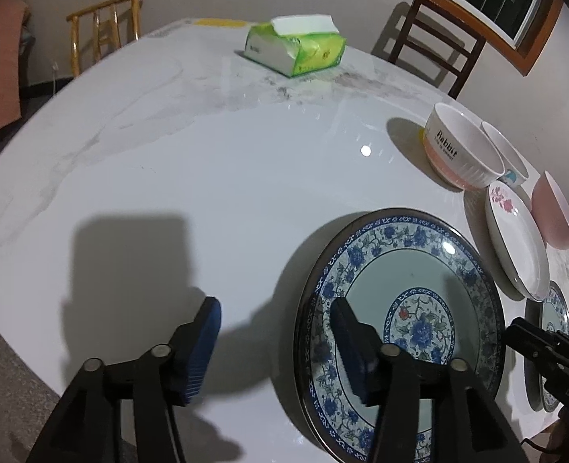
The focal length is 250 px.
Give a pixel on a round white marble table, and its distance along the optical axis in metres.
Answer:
(217, 166), 0.192 metres

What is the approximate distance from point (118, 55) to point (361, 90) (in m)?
0.438

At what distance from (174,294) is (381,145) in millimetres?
249

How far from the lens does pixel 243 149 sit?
8.11 inches

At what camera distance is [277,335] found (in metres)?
0.138

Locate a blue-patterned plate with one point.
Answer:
[430, 282]

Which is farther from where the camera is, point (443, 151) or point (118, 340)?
point (443, 151)

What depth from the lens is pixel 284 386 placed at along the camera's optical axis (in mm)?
124

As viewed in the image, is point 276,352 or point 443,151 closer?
point 276,352

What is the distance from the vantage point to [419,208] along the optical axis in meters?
0.214

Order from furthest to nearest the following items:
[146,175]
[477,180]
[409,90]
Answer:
[409,90], [477,180], [146,175]

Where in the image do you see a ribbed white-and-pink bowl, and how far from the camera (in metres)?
(457, 146), 0.193 metres

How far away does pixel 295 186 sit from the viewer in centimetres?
19.6

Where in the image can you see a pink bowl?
(554, 210)

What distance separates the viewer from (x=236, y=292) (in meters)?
0.147

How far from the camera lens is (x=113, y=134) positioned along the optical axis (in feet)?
0.632

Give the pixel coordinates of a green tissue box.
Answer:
(297, 46)

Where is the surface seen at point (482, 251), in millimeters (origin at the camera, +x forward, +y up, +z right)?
(210, -20, 220)

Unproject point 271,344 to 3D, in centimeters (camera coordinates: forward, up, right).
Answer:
(13.5, -6.7, -0.7)

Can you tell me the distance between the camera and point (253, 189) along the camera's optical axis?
0.186 meters

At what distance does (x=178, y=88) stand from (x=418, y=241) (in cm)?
30.2

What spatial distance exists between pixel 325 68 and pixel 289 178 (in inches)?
10.22
